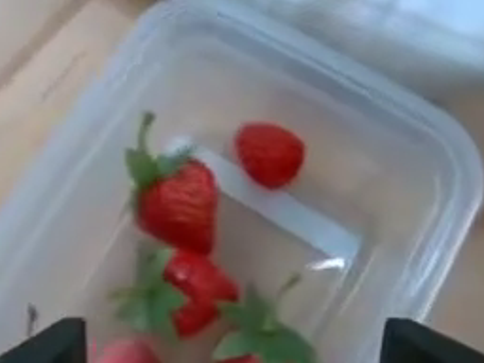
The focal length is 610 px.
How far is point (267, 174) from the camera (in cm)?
22.9
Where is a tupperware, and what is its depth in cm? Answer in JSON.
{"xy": [365, 225], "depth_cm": 23.5}
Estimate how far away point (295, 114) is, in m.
0.247
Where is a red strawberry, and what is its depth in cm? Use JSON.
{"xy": [269, 146], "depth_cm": 22.5}
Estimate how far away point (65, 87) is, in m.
0.253
